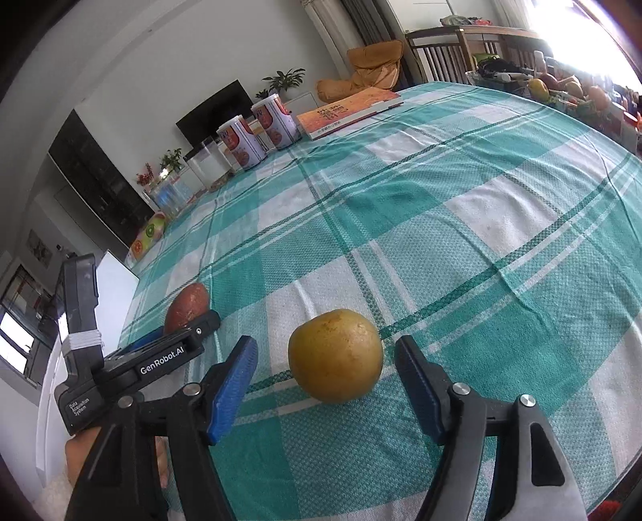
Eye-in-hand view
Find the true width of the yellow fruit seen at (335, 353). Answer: 4.5 centimetres
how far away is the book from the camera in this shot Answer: 42.1 centimetres
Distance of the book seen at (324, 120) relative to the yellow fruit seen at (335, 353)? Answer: 46.7 centimetres
